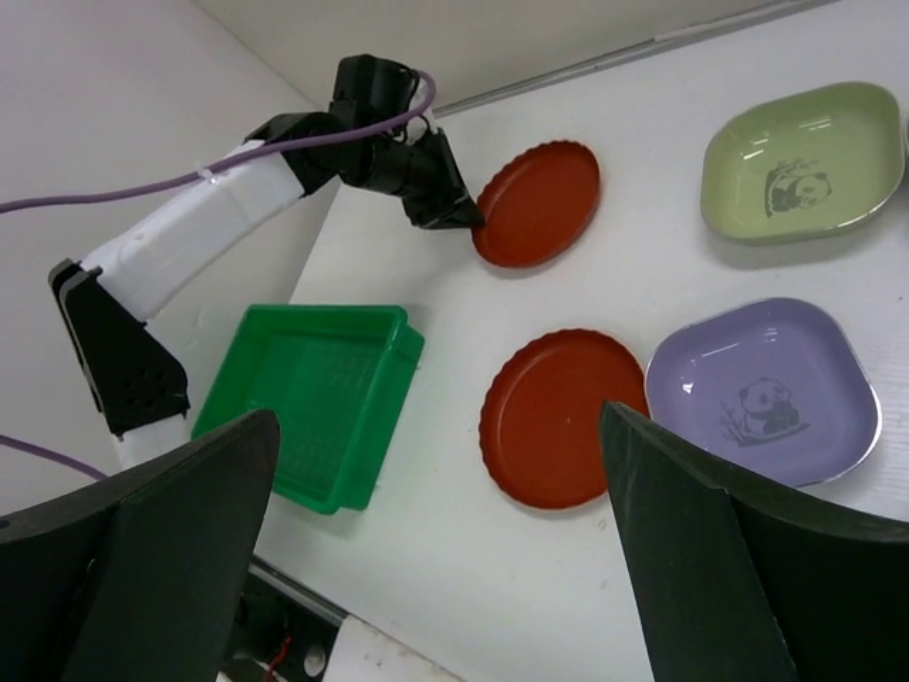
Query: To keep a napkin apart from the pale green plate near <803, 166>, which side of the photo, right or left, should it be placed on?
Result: Left.
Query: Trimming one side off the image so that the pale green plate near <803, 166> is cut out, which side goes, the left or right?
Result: Right.
